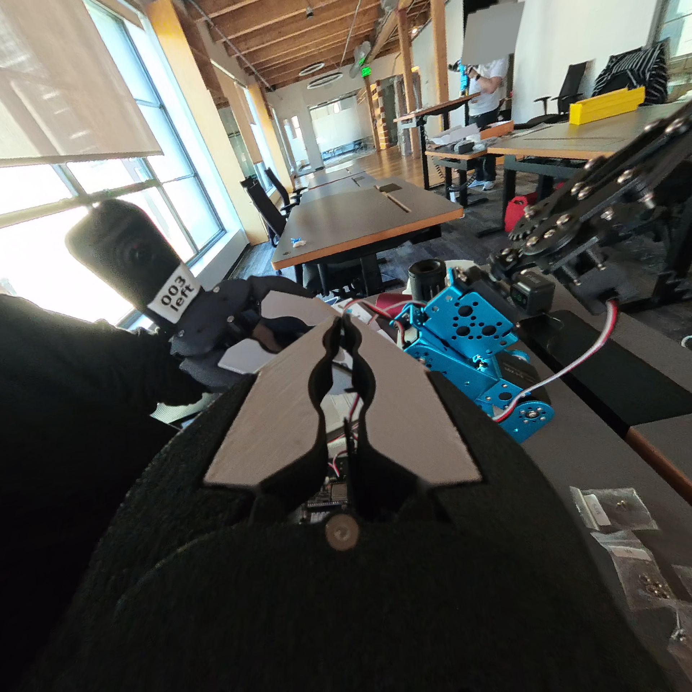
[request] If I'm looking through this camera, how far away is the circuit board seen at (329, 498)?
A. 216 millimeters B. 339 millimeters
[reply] B
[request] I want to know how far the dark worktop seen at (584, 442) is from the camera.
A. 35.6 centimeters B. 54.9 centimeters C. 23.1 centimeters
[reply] A
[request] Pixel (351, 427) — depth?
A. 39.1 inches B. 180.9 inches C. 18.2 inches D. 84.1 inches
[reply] C
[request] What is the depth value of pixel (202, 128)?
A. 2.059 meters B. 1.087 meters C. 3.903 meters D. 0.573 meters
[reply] C
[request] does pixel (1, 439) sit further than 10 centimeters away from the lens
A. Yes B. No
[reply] A
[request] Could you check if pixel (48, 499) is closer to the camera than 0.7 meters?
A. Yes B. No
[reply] A
